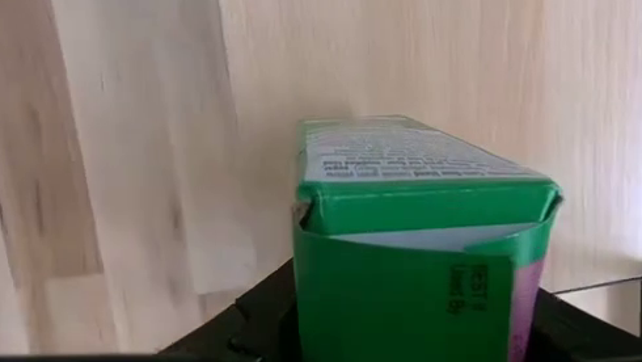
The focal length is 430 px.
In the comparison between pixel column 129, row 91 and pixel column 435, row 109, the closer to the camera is pixel column 435, row 109.
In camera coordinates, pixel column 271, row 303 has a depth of 72 mm.
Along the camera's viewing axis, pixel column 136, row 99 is 215 mm out.
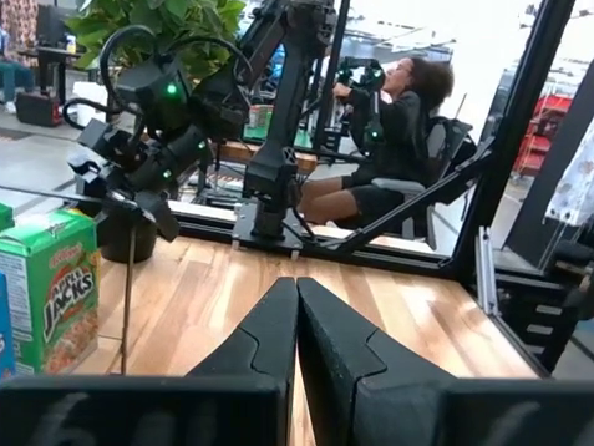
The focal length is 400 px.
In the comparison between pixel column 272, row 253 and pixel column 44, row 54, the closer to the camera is pixel column 272, row 253.
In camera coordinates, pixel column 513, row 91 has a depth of 656 mm.
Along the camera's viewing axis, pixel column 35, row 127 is 4533 mm out.
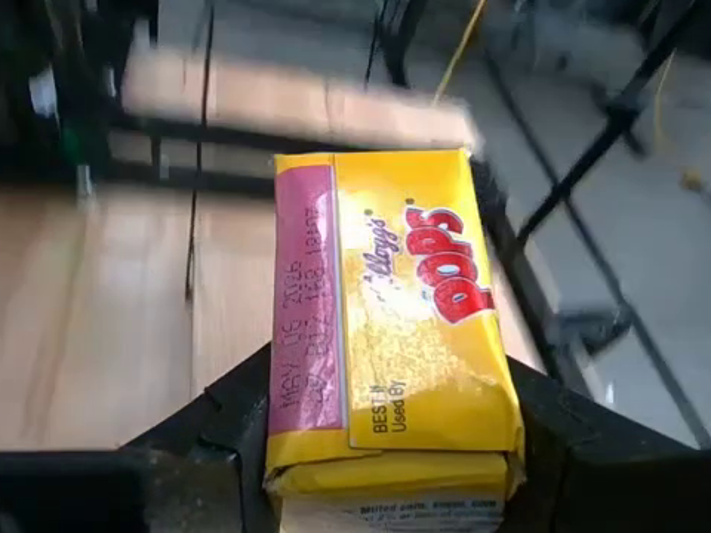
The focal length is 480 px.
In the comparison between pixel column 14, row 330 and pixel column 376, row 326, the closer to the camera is pixel column 376, row 326.
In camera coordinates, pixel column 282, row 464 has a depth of 67 mm.
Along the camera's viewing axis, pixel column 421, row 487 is 70 mm out.
